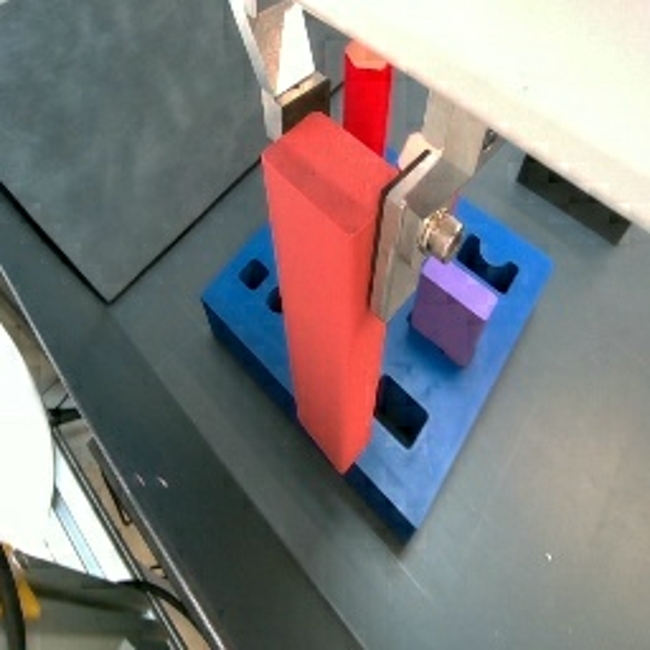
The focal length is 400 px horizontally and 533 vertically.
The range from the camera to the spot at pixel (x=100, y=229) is 397 mm.
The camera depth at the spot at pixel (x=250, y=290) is 353 mm.
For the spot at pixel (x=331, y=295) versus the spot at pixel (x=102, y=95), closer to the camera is the spot at pixel (x=331, y=295).
